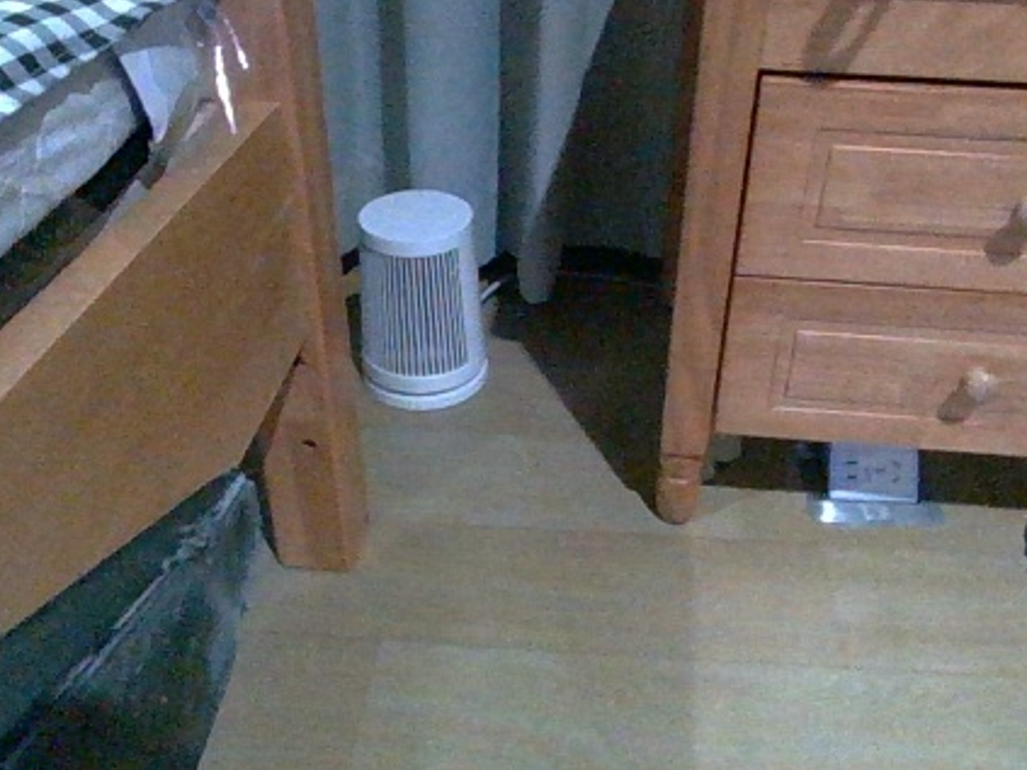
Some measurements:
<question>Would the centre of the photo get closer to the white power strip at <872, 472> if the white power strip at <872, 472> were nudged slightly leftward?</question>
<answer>Yes</answer>
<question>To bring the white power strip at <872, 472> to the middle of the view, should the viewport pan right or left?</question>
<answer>Right</answer>
